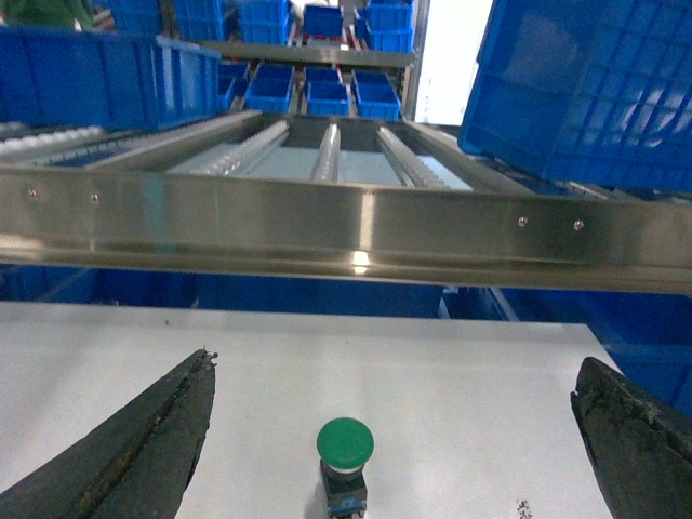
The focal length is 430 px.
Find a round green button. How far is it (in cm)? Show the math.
Pixel: (344, 438)
Edges: (317, 443), (373, 443)
Apparent span = 373 − 317 = 56 px
Actual span ≈ 3.6 cm
Depth = focal length × actual span / apparent span = 430 × 3.6 / 56 = 27.6 cm
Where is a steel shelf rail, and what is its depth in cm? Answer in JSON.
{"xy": [61, 215], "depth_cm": 41.3}
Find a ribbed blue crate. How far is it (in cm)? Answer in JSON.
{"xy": [580, 96], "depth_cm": 44.2}
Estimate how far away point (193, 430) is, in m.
0.087
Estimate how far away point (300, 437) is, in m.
0.374
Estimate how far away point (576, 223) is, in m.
0.428
